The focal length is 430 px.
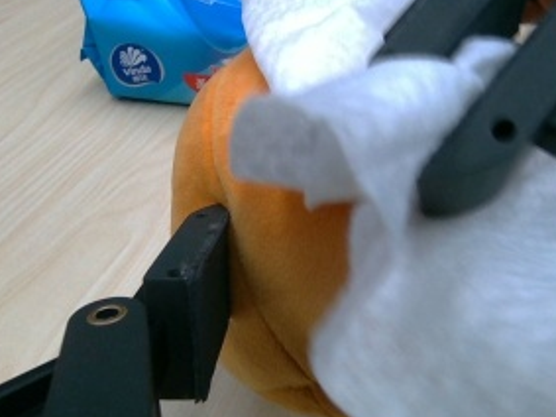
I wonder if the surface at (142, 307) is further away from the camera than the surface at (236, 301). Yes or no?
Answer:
No.
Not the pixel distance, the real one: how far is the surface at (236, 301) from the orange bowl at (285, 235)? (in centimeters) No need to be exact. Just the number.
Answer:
2
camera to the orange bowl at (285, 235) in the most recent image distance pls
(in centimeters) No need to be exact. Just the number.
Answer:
8
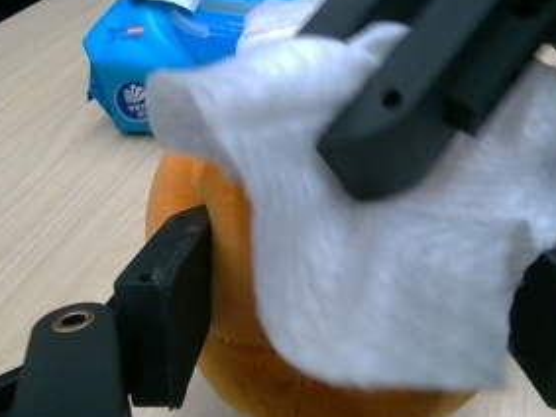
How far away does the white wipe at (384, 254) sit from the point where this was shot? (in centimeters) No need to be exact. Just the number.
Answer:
6
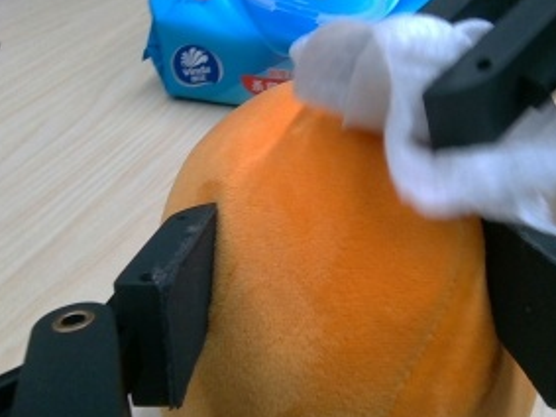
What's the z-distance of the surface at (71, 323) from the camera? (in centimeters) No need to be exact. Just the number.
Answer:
7
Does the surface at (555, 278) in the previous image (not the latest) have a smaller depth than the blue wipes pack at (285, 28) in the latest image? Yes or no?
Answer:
Yes.
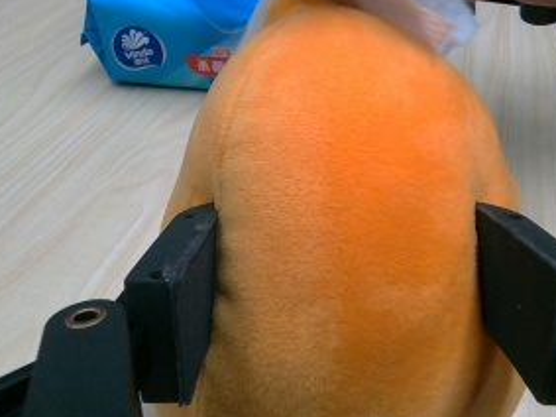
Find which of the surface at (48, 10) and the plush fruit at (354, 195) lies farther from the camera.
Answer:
surface at (48, 10)
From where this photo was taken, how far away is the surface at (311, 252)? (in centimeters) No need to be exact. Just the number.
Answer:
8
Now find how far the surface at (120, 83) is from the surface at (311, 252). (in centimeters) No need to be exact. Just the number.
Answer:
27
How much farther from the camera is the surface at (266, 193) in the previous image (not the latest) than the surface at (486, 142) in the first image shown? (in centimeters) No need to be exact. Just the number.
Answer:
4
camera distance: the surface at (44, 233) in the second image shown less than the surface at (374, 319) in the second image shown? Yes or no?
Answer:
No.
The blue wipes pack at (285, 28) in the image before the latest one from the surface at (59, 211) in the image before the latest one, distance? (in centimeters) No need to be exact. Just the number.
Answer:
16
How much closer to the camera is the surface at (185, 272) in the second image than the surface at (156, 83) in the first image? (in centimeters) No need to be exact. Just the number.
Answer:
19
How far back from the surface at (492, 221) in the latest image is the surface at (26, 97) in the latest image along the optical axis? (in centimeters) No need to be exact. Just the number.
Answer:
21
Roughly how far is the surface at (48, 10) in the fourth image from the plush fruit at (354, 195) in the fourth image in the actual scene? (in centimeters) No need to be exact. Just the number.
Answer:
42
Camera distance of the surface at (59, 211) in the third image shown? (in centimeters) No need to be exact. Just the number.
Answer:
24
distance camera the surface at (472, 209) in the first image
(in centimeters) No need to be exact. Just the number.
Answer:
6
